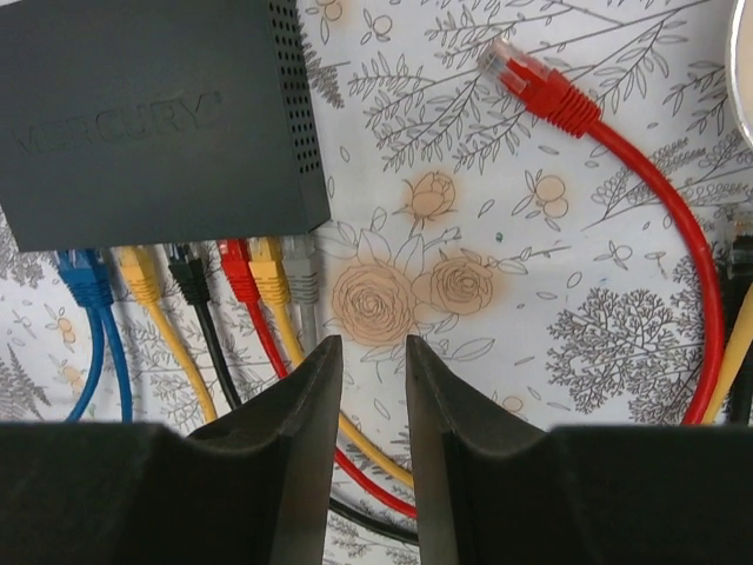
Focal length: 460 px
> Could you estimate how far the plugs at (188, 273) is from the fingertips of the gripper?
Approximately 10.9 centimeters
